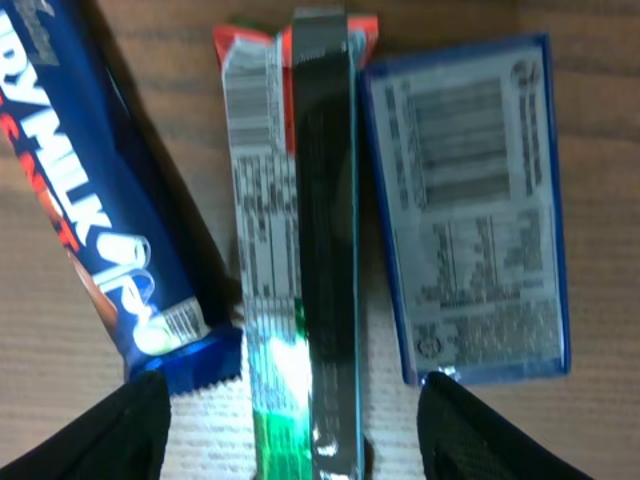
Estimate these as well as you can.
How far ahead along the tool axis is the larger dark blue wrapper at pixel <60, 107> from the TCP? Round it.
about 3 centimeters
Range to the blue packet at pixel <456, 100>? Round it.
about 9 centimeters
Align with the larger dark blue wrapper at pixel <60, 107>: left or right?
left
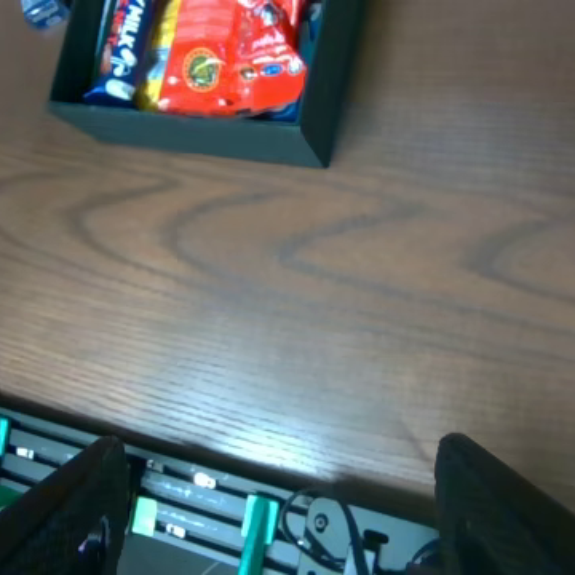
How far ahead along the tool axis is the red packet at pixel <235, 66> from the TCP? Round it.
about 31 centimeters
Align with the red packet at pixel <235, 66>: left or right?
left
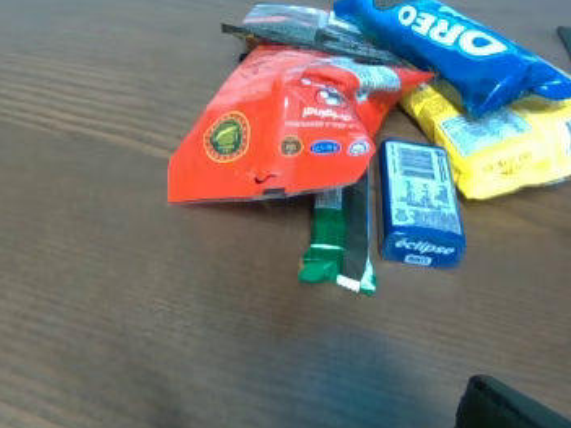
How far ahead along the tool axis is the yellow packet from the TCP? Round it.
about 21 centimeters
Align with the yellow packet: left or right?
right
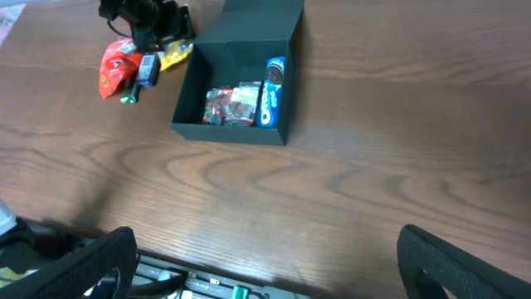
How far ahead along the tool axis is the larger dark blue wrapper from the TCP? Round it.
about 42 centimeters
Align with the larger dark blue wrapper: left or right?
right
